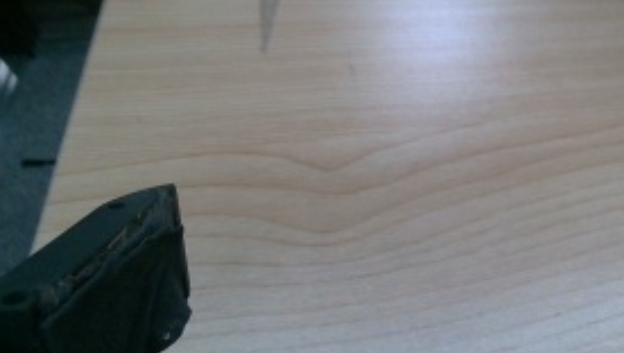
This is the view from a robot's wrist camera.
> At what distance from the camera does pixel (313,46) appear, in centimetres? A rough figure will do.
21 cm.
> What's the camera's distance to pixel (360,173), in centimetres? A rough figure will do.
17 cm.
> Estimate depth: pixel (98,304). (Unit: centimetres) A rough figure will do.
7 cm.
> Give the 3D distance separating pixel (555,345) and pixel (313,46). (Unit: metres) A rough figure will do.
0.15 m.
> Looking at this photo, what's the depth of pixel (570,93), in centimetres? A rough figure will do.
18 cm.
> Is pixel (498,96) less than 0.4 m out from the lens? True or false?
True.
